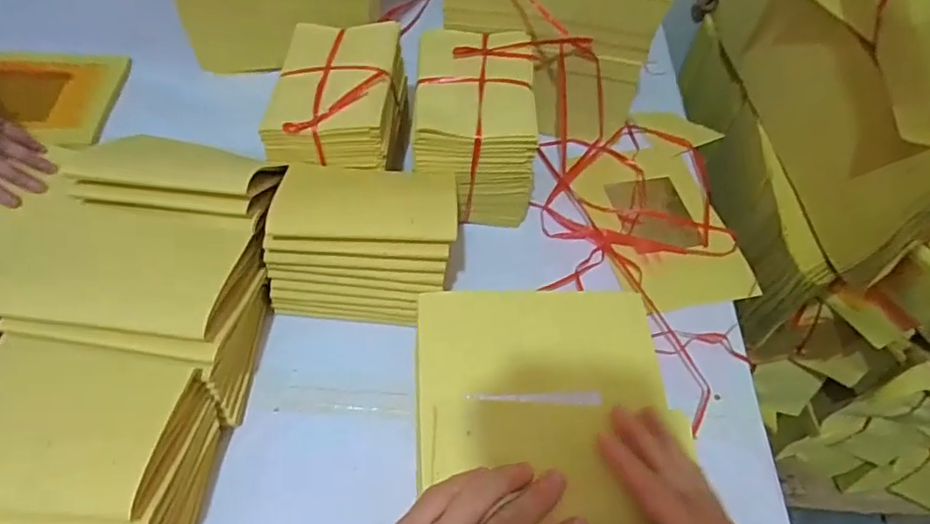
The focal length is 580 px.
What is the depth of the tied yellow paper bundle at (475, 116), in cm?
62.4
